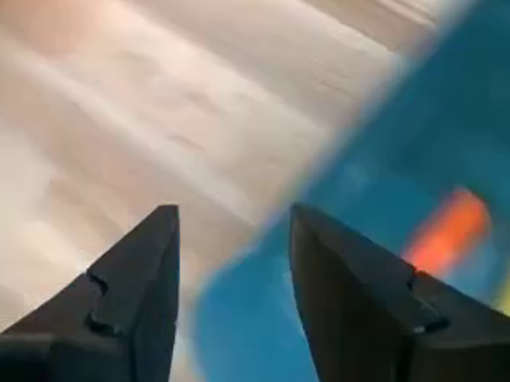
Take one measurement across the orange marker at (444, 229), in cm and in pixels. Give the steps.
True span ≈ 1.8 cm
Endpoints: (432, 219), (467, 250)
Span in pixels = √((467 − 432)² + (250 − 219)²) = 47 px
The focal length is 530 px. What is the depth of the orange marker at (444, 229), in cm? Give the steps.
Depth = focal length × true span ÷ span in pixels = 530 × 1.8 ÷ 47 = 20.3 cm
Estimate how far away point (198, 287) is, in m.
0.26
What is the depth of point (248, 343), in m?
0.25
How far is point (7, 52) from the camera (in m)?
0.29
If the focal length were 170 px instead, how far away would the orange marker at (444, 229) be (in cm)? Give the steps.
Depth = focal length × true span ÷ span in pixels = 170 × 1.8 ÷ 47 = 6.5 cm
